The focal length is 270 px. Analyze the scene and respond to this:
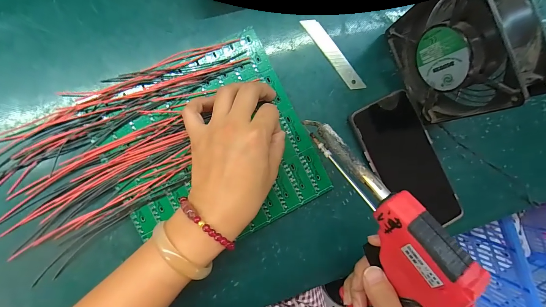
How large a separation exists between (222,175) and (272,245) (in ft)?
0.384

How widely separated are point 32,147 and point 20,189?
4.2 centimetres

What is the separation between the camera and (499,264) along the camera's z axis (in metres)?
0.776

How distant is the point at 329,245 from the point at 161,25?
0.298 metres

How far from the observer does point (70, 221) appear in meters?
0.268

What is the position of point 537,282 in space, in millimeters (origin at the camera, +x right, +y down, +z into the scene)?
(971, 474, 1018)

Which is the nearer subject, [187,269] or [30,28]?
[187,269]

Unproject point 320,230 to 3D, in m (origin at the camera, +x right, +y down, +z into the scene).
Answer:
(0.053, 0.086, 0.308)

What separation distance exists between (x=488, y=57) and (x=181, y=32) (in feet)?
0.969

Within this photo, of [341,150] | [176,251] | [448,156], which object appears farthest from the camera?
[448,156]

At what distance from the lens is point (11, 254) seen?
259mm

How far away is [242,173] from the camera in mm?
222

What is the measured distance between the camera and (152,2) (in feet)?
0.939

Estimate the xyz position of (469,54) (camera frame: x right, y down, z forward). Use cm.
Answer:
(16.8, -8.4, 23.6)

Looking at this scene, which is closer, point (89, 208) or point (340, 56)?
point (89, 208)

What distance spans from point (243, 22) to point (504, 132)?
34.3 cm

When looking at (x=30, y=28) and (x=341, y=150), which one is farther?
(x=30, y=28)

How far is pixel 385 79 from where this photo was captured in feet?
1.076

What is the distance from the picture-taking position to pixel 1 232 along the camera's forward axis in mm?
261

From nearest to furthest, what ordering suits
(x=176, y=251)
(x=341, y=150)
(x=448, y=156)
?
(x=176, y=251), (x=341, y=150), (x=448, y=156)

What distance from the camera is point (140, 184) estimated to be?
275mm

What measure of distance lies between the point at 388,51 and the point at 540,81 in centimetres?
14.3

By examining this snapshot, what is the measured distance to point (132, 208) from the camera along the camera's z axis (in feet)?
0.899
